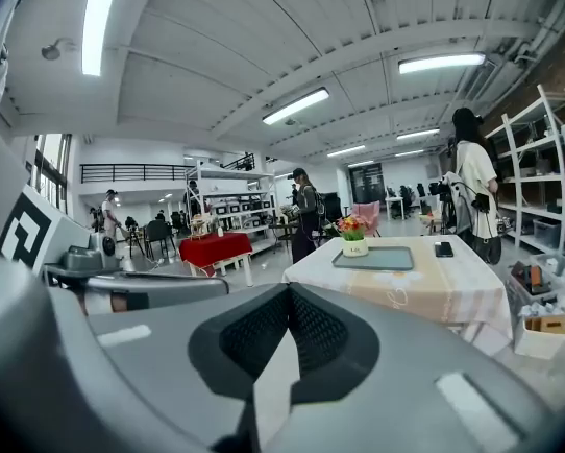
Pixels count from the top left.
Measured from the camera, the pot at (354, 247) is 71 cm away.
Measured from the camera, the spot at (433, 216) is 143 cm away.
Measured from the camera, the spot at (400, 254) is 63 cm away.
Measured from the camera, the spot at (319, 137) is 405 cm away.
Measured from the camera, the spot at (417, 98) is 192 cm away.
